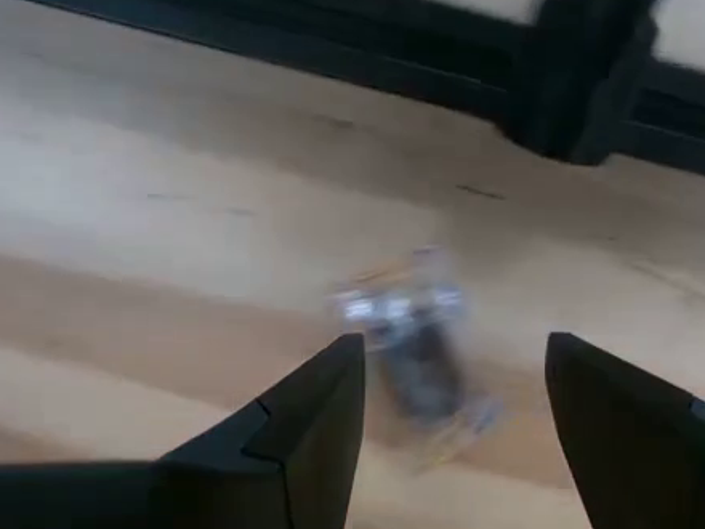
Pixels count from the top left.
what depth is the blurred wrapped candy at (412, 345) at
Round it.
~15 centimeters
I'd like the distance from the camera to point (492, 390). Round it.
~15 centimeters
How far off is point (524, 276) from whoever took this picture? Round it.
~14 centimeters
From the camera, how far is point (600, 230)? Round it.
~13 centimeters
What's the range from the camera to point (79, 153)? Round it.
~15 centimeters
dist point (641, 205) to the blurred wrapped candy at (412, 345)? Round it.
~7 centimeters
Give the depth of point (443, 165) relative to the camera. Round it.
~14 centimeters
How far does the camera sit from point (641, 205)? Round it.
~13 centimeters
